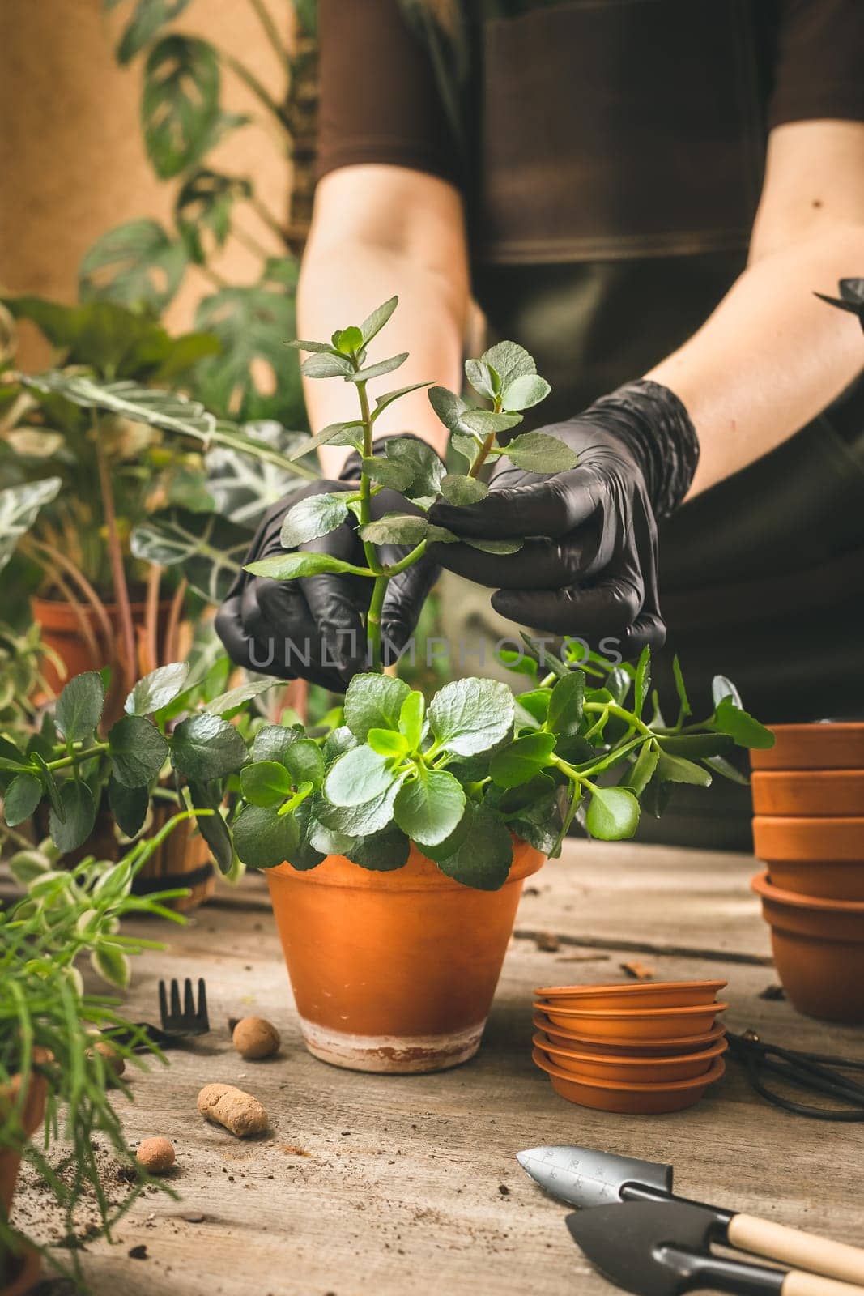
What's the range from the camera to the terracotta pot at (393,958), in inches? Round it. 33in
From where this photo was taken, how far away is the terracotta saucer at (632,995), in inches? Round it. 31in
Is the separation between the stacked terracotta saucer at (631,1043) and the camera under 70in? yep
